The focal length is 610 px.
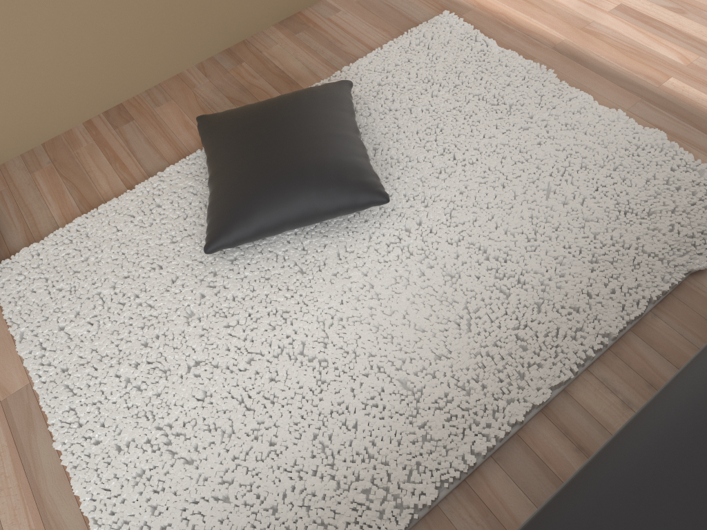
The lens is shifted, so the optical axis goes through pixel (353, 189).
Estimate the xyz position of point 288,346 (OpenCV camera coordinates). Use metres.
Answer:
(-0.18, 0.43, 1.66)

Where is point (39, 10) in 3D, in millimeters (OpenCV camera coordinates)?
(-1083, -620, 2092)

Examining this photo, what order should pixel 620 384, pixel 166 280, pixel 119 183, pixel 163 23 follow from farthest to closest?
pixel 163 23 > pixel 119 183 > pixel 166 280 > pixel 620 384

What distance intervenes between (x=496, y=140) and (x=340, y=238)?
65 centimetres

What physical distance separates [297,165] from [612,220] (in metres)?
0.96

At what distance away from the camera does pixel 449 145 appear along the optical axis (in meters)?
2.08

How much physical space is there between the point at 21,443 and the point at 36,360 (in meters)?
0.22

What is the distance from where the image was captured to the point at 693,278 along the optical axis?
5.56 feet

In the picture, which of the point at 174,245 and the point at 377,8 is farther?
the point at 377,8

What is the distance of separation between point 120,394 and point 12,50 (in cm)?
127

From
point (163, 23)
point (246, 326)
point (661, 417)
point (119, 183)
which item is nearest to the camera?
point (661, 417)

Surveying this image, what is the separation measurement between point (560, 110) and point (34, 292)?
184cm

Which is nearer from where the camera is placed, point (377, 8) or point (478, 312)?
point (478, 312)

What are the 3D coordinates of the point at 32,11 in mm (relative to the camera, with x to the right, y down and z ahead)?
(-1101, -612, 2081)

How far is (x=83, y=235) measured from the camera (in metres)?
2.00

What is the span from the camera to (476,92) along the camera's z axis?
224cm

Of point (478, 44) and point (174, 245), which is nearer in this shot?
point (174, 245)

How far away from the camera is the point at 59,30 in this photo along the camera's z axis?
2.17 metres

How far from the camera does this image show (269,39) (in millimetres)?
2657

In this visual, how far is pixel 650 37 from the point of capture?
2.38 meters

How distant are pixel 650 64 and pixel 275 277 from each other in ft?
5.26

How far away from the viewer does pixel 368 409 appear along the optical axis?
1.52m

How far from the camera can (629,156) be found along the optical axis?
1.96 meters
